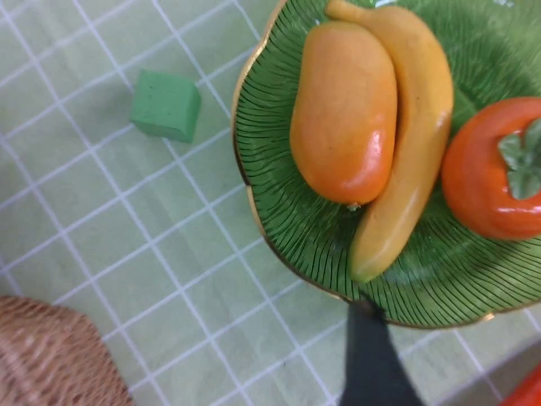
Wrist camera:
excess range of point column 158, row 36 relative to point column 408, row 322: 0.078 m
the persimmon at pixel column 501, row 186 z distance from camera: 0.274 m
lens-to-point column 396, row 299 distance: 0.315 m
distance camera to point column 238, row 368: 0.349 m
closer one (point column 482, row 113, point column 27, row 73): point column 482, row 113
estimated depth of point column 457, row 351: 0.348 m
3D distance between the persimmon at pixel column 501, row 186 and point column 396, row 299: 0.092 m
